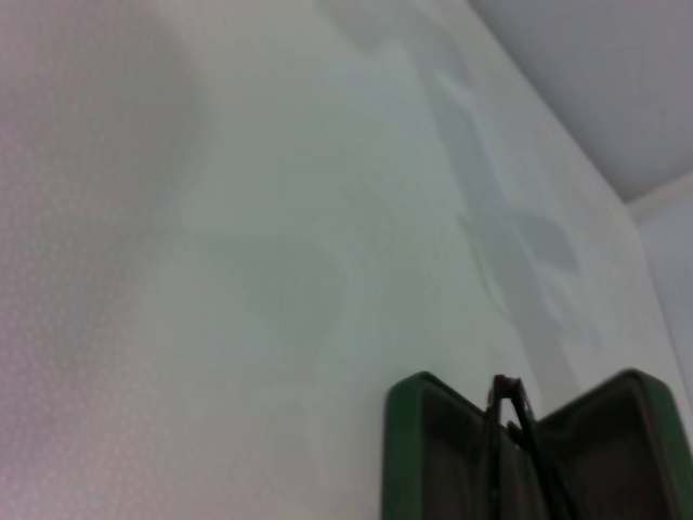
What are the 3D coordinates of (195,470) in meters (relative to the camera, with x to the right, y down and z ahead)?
(-0.038, 0.050, 0.157)

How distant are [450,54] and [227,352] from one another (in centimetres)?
31.7

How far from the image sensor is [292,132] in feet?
0.82

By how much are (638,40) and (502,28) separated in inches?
4.26

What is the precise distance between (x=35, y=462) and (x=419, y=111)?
27.3cm

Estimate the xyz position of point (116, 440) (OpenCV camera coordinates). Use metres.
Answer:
(-0.052, 0.039, 0.145)

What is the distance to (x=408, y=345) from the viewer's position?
0.825ft

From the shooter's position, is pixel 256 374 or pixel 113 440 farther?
pixel 256 374

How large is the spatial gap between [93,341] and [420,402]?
0.11 metres

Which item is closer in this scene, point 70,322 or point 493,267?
point 70,322

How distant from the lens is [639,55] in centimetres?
53.7

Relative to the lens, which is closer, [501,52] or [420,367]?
[420,367]

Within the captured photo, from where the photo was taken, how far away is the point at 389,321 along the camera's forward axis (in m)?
0.25

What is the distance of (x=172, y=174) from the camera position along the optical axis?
19.2 centimetres

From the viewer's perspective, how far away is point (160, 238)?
0.585 ft

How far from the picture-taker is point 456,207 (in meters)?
0.34

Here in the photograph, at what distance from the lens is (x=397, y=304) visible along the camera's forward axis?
25.8 centimetres

